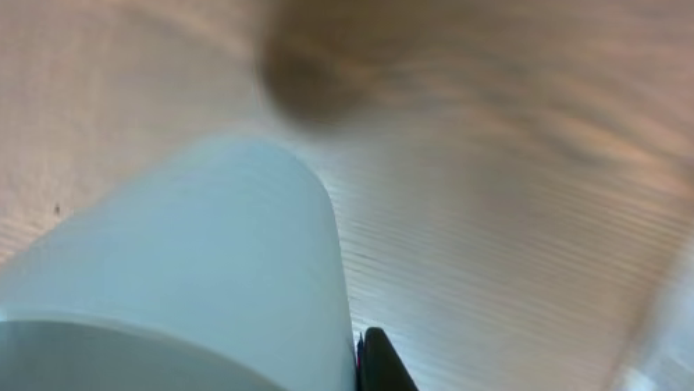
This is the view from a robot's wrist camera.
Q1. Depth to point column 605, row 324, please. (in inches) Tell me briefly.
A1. Estimated at 10 inches.

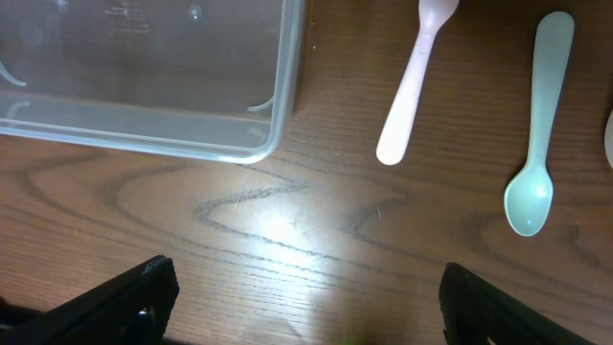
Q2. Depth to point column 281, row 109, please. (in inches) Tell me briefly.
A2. Estimated at 10 inches.

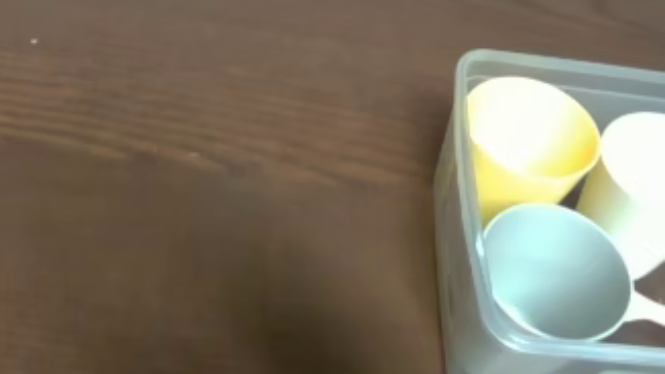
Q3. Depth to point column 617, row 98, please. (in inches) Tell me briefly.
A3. Estimated at 15 inches.

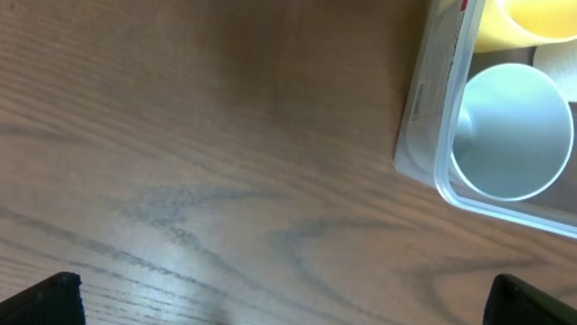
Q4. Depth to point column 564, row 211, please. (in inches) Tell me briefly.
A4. Estimated at 13 inches.

